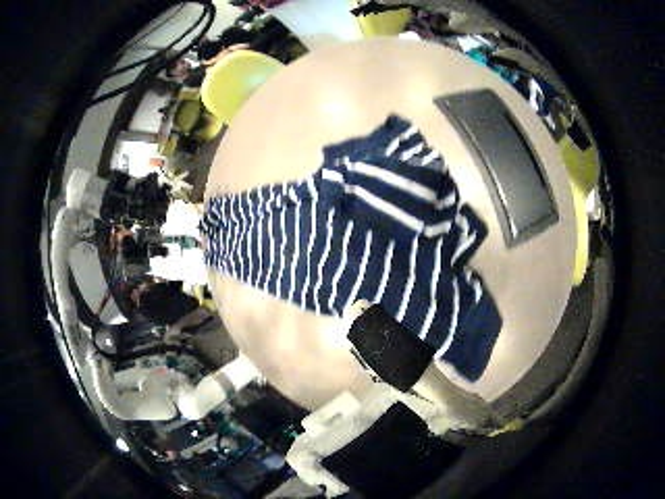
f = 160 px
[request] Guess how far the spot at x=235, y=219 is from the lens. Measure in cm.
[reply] about 29 centimeters
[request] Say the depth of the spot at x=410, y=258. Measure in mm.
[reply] about 157 millimeters
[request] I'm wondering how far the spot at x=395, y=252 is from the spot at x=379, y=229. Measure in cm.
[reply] about 3 centimeters
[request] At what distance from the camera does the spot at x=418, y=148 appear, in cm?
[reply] about 16 centimeters
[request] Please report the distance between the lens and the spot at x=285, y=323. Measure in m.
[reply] about 0.28 meters
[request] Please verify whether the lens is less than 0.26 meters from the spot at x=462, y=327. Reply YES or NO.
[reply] YES
